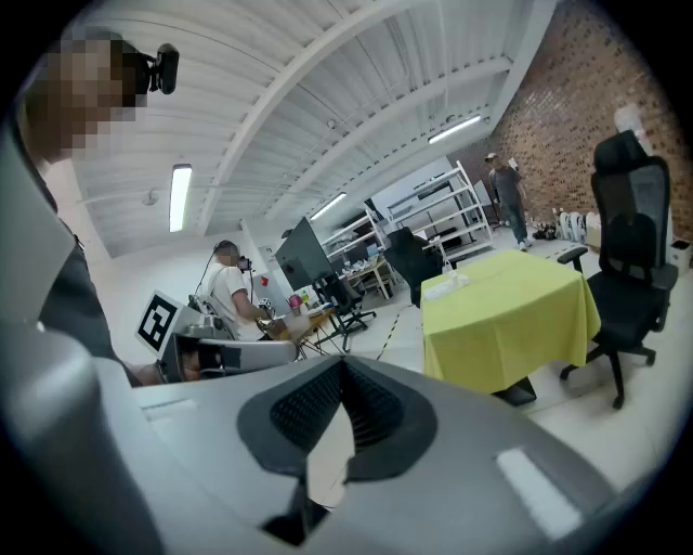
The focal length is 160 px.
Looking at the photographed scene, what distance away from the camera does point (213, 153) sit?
4.426 ft

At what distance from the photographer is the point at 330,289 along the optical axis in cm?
244.9

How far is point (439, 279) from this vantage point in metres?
0.922

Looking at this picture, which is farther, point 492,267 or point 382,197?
point 382,197

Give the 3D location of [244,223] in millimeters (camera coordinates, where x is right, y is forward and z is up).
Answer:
(-2233, 3182, 1119)

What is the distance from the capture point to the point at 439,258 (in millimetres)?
2422

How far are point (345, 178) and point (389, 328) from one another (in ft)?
11.559

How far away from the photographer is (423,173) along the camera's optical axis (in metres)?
5.196

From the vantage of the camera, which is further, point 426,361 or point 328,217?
point 328,217

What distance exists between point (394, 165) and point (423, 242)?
99.89 inches

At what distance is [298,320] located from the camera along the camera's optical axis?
63.67 inches

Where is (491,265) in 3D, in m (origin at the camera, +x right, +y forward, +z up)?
(0.772, 0.696, 0.051)

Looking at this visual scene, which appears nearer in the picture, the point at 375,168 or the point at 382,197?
the point at 375,168

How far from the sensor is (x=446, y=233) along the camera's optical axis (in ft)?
13.895

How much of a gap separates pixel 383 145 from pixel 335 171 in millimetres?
1182

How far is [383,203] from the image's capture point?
6247 mm

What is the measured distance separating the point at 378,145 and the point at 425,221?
2.827m
